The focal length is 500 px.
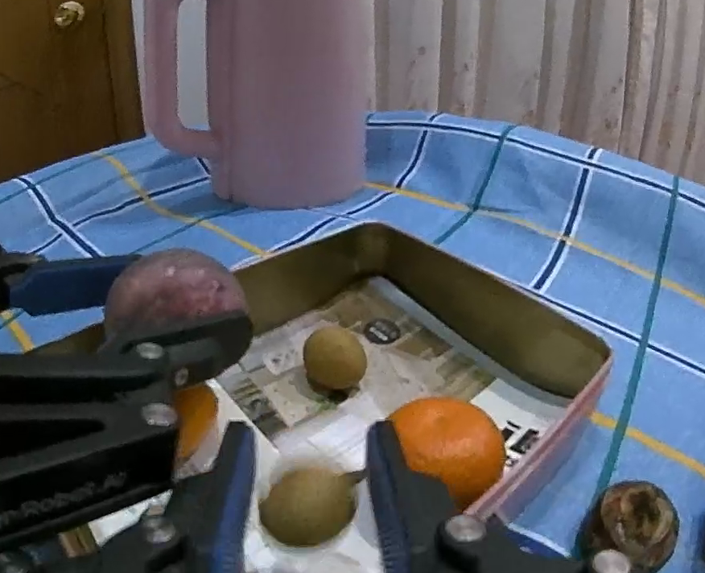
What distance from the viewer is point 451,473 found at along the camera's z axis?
5.68 inches

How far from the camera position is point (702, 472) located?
6.88 inches

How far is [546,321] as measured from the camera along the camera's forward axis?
0.205 m

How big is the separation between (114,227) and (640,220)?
1.330 feet

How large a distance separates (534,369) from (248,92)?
282mm

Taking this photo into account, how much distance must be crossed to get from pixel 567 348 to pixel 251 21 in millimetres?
304

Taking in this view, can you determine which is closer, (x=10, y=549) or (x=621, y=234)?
(x=10, y=549)

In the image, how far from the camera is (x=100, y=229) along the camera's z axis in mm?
344

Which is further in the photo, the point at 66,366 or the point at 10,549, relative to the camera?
the point at 66,366

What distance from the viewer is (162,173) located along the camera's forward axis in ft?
1.388

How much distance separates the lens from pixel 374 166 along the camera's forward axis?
1.519 feet

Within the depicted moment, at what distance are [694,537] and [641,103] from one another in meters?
1.471

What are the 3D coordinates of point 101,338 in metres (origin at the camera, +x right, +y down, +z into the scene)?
(-0.102, 0.020, 0.182)

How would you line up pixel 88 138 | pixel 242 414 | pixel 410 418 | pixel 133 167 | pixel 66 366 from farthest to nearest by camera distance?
pixel 88 138 > pixel 133 167 > pixel 242 414 > pixel 410 418 > pixel 66 366

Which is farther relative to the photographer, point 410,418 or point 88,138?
point 88,138

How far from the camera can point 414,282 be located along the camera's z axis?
0.868ft

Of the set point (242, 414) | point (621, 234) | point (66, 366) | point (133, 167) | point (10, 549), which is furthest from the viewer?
point (133, 167)

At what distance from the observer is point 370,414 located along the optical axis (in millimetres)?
208

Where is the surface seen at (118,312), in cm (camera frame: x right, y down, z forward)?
(-7.5, 0.8, 14.7)

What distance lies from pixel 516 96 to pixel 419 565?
1.289 meters

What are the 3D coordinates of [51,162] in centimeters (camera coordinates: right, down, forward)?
(-63.7, -27.7, 89.5)

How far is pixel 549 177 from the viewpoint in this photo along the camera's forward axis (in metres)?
0.374

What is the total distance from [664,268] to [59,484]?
37.4 centimetres
